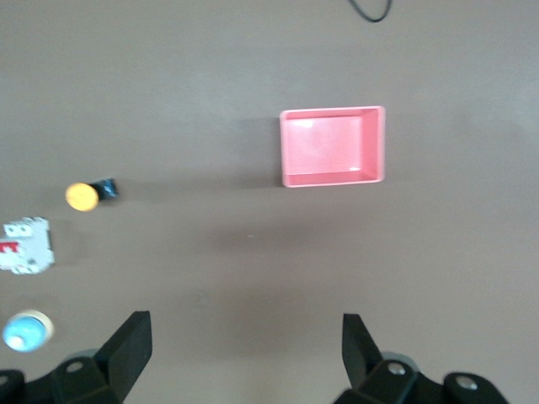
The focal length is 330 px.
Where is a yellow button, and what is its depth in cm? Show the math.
Location: (81, 197)
Edges: (66, 196), (98, 196)
Size in pixels = 98 - 66 = 32 px
Actual size ≈ 4.2 cm
Depth = focal length · actual size / size in pixels = 330 · 4.2 / 32 = 43.3 cm
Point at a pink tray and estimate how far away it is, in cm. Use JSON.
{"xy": [332, 146], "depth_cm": 53.3}
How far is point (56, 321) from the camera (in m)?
0.560
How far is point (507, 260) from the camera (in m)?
0.599
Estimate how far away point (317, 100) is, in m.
0.519
